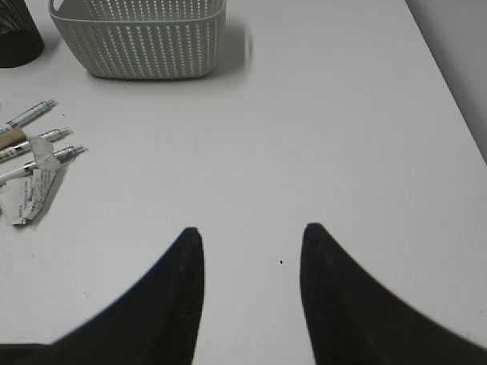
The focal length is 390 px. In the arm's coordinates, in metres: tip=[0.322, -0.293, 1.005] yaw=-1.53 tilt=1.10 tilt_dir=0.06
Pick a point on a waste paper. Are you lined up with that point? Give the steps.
Waste paper: at (31, 189)
Spot straight below the gripper: below the picture
Error right in the picture ≈ -0.229 m
Error up in the picture ≈ 0.190 m
Picture right, in the arm's axes = (cos(yaw), sin(yaw)) = (cos(-1.53), sin(-1.53)) = (0.041, -0.999)
Picture up, in the arm's axes = (-sin(yaw), cos(yaw)) = (0.999, 0.041)
Move = error right × picture right + error up × picture up = -0.229 × (0.041, -0.999) + 0.190 × (0.999, 0.041) = (0.180, 0.237) m
New position = tip + move = (0.322, -0.293) + (0.180, 0.237) = (0.502, -0.056) m
Length of the move = √(0.180² + 0.237²) = 0.298 m
Lined up (within 0.02 m)? 0.298 ≥ 0.02, so no
